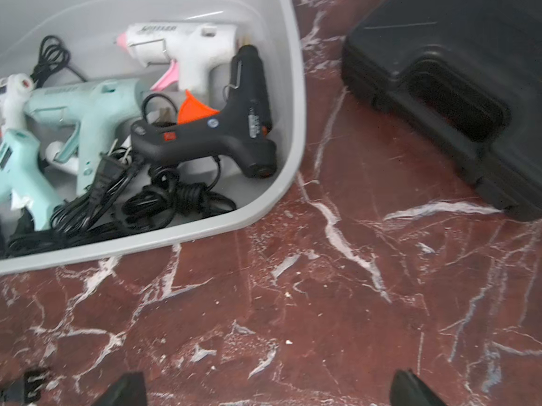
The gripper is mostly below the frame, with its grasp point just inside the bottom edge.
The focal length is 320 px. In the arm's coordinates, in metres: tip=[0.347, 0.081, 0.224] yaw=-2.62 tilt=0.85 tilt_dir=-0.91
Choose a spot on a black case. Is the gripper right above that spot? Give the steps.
Black case: at (527, 68)
Going straight down, the gripper lands at: (302, 358)
Offset right in the picture ≈ 0.201 m
Offset up in the picture ≈ 0.214 m
Picture right, in the arm's axes = (cos(yaw), sin(yaw)) = (cos(-2.62), sin(-2.62)) = (-0.867, -0.498)
Picture up, in the arm's axes = (-sin(yaw), cos(yaw)) = (0.498, -0.867)
Move = offset right * picture right + offset up * picture up = 0.201 * (-0.867, -0.498) + 0.214 * (0.498, -0.867) = (-0.068, -0.286) m
Target = tip + move = (0.347, 0.081) + (-0.068, -0.286) = (0.279, -0.205) m
Distance to move = sqrt((-0.068)^2 + (-0.286)^2) = 0.294 m
Lined up (within 0.02 m)? 0.294 >= 0.02, so no
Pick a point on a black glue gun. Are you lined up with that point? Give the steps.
Black glue gun: at (227, 132)
Going straight down, the gripper lands at: (302, 358)
Offset right in the picture ≈ -0.063 m
Offset up in the picture ≈ 0.192 m
Picture right, in the arm's axes = (cos(yaw), sin(yaw)) = (cos(-2.62), sin(-2.62)) = (-0.867, -0.498)
Picture up, in the arm's axes = (-sin(yaw), cos(yaw)) = (0.498, -0.867)
Move = offset right * picture right + offset up * picture up = -0.063 * (-0.867, -0.498) + 0.192 * (0.498, -0.867) = (0.150, -0.135) m
Target = tip + move = (0.347, 0.081) + (0.150, -0.135) = (0.497, -0.054) m
Distance to move = sqrt(0.150^2 + (-0.135)^2) = 0.202 m
Lined up (within 0.02 m)? 0.202 >= 0.02, so no
